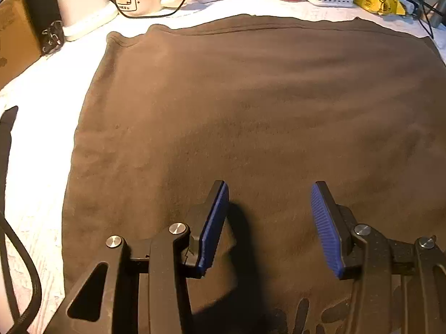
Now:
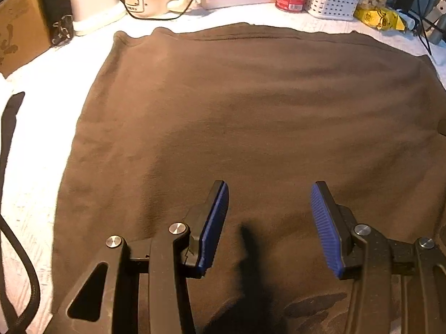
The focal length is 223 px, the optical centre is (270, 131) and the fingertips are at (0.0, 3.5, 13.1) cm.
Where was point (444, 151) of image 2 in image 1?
out of view
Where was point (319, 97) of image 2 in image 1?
[330, 88]
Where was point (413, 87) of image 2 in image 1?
[422, 72]
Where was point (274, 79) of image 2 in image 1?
[283, 72]
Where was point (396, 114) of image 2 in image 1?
[408, 102]
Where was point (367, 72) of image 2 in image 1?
[376, 59]
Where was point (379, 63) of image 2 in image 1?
[387, 49]
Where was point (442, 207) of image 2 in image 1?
out of view
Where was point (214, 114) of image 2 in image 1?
[223, 112]
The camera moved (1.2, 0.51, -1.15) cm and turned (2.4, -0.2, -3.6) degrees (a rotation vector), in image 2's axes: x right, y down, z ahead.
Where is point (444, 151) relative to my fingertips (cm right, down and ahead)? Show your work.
Same point in image 1: out of view, so can't triangulate
Estimated depth ≈ 20.4 cm
Right of the camera ≈ 20.7 cm
Down from the camera ≈ 2.4 cm
From the fingertips = (right, down, depth) − fingertips = (20.7, 2.4, 20.4) − (0.0, 3.5, 13.1) = (20.7, -1.1, 7.3) cm
Is that point where the fingertips would close? no
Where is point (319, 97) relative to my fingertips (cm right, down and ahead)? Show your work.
Same point in image 1: (330, 88)
Lens distortion: too large to triangulate
Estimated depth ≈ 22.4 cm
Right of the camera ≈ 5.1 cm
Down from the camera ≈ -3.5 cm
From the fingertips = (right, down, depth) − fingertips = (5.1, -3.5, 22.4) − (0.0, 3.5, 13.1) = (5.1, -7.0, 9.3) cm
Is that point where the fingertips would close? no
